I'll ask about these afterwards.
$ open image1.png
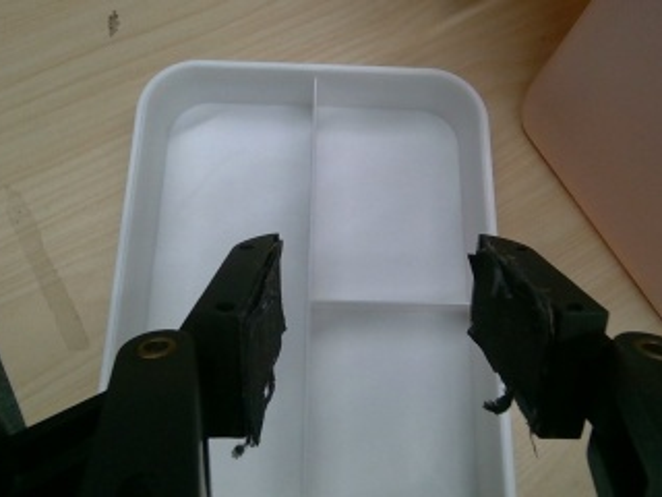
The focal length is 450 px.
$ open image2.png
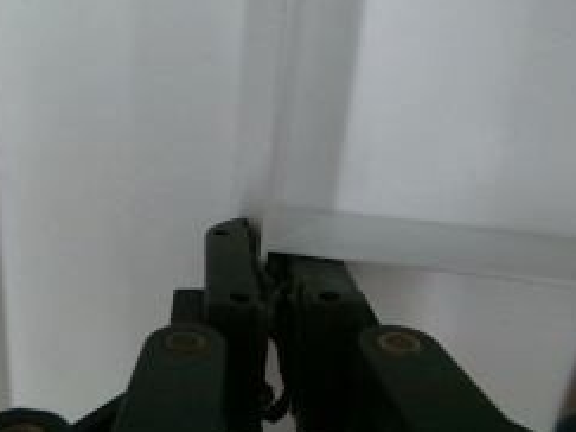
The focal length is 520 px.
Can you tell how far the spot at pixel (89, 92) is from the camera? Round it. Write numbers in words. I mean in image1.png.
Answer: Nine inches.
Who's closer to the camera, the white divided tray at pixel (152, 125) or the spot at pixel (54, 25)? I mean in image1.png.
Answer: The white divided tray at pixel (152, 125).
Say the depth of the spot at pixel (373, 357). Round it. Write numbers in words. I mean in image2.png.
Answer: Three inches.
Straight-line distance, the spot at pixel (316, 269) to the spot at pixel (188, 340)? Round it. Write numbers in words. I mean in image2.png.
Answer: One inch.
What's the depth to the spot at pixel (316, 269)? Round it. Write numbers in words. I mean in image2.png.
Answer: Three inches.
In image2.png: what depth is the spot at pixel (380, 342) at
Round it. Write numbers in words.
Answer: Three inches.
